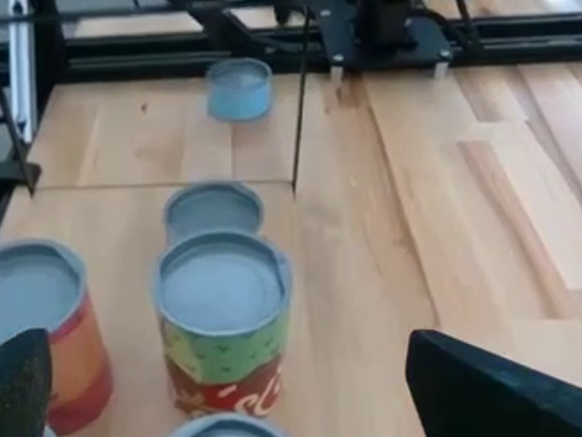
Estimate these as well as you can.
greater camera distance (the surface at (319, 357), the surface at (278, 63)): the surface at (278, 63)
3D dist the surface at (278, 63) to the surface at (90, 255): 32.1 cm
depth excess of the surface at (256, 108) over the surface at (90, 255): 15.4 cm
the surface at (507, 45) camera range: 67.3 cm
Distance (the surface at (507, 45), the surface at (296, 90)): 22.9 cm
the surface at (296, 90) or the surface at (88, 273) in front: the surface at (88, 273)
